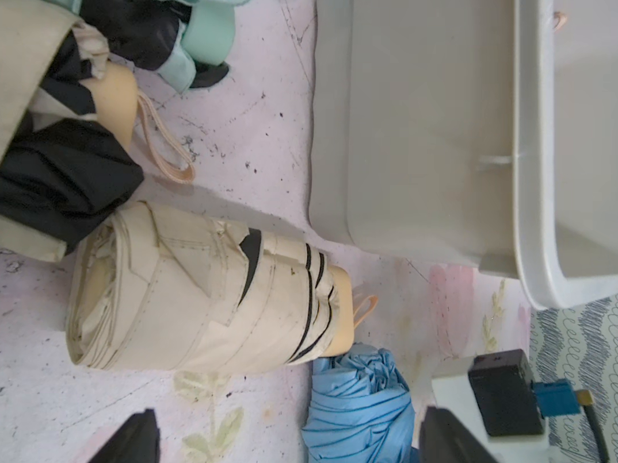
What distance is the white storage box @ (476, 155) from the robot's fingertips? A rough figure will do. Reply in plain English. It measures 121 millimeters.
